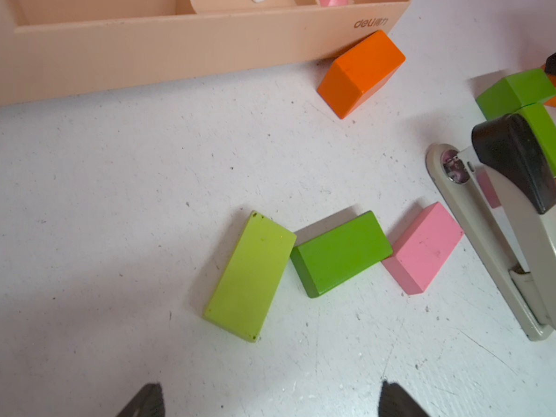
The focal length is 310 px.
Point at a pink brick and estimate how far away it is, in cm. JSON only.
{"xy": [423, 247], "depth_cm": 20.5}
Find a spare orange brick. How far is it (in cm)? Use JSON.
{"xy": [360, 72], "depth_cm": 21.4}
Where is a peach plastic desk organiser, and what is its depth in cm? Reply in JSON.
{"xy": [111, 46], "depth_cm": 15.4}
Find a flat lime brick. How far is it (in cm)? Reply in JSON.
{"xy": [250, 276], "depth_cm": 16.4}
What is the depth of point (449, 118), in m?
0.272
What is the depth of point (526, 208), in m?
0.204
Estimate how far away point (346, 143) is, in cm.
22.9
